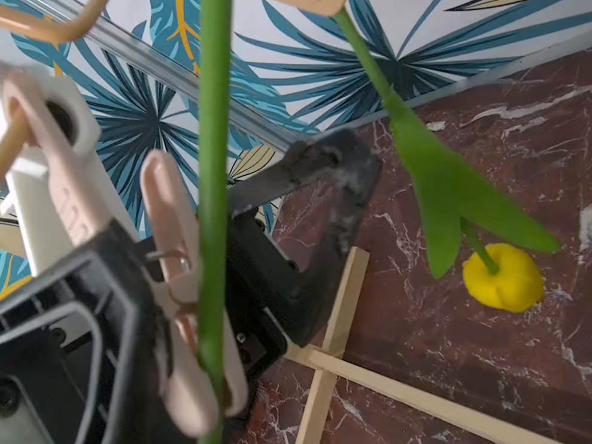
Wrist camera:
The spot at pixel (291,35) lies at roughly 57.8 cm from the camera.
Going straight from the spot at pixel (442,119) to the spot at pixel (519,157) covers 11.9 cm.
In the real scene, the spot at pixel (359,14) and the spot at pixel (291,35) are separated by 10.1 cm, point to point.
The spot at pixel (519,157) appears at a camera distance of 44.7 cm.
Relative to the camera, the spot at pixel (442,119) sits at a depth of 54.4 cm.
